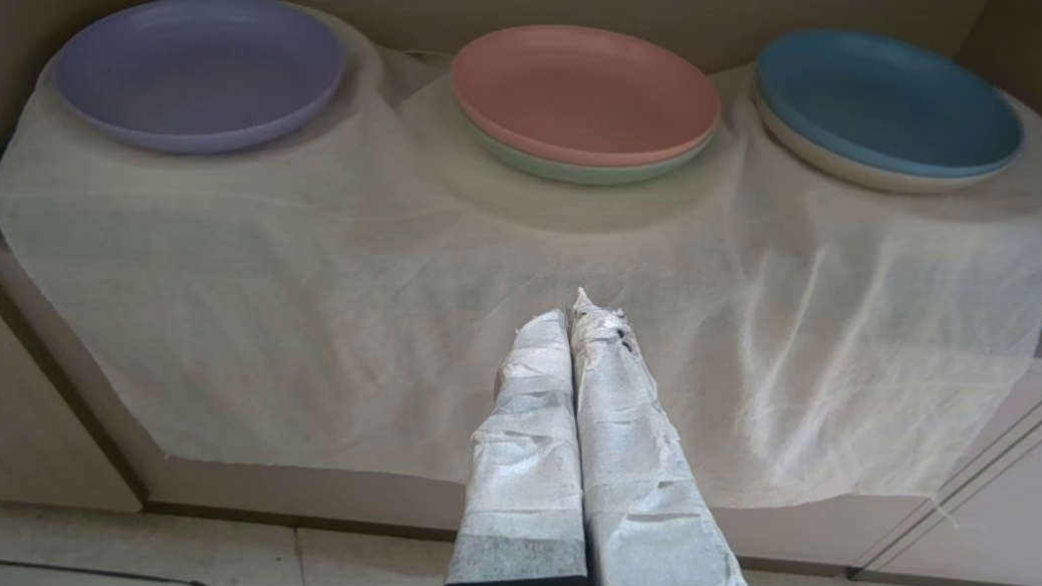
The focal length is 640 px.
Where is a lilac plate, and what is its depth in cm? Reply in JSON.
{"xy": [199, 71], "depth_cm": 49.6}
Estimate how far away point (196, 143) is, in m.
0.41
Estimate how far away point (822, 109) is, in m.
0.49
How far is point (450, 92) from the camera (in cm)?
48.9
